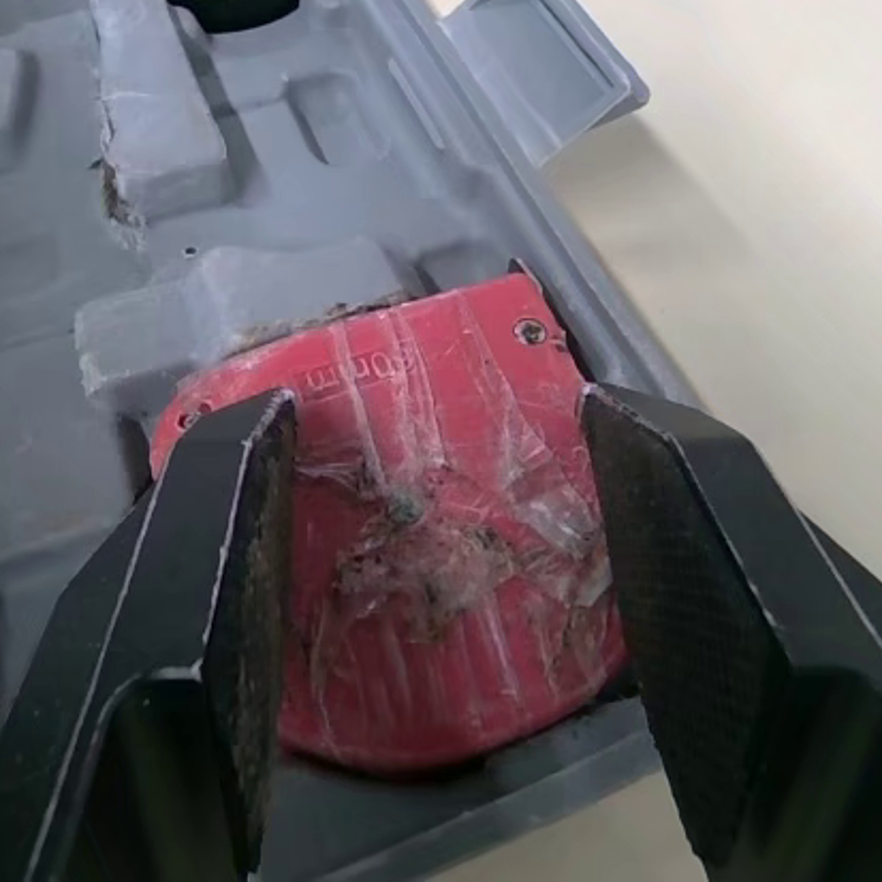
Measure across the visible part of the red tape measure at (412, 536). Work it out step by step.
Actual size ~ 5.6 cm
Edges: (331, 324), (493, 749)
Size in pixels = sqrt((493 - 331)**2 + (749 - 324)**2) = 455 px
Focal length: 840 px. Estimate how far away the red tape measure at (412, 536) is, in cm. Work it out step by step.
Depth = focal length * actual size / size in pixels = 840 * 5.6 / 455 = 10.3 cm
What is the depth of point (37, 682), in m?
0.062
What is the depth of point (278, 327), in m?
0.119
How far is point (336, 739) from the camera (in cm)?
9.0
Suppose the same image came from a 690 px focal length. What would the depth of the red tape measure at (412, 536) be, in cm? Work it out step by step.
Depth = focal length * actual size / size in pixels = 690 * 5.6 / 455 = 8.5 cm
